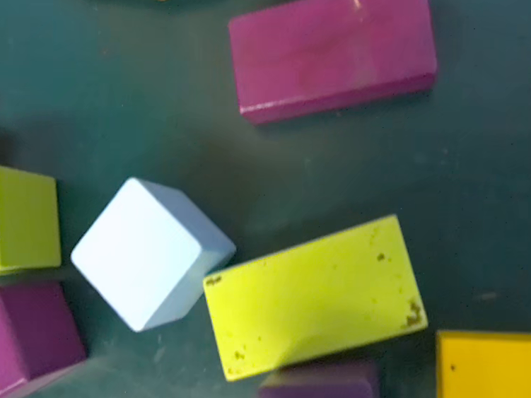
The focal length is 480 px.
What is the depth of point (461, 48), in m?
0.143
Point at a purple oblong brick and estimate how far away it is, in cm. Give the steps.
Position in the image: (343, 48)
Edge pixels: (234, 70), (431, 27)
Span in pixels = √((431 − 234)² + (70 − 27)²) = 202 px
Actual span ≈ 5.7 cm
Depth = focal length × actual span / span in pixels = 480 × 5.7 / 202 = 13.5 cm
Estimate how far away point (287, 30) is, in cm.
13.9
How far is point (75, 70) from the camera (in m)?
0.172
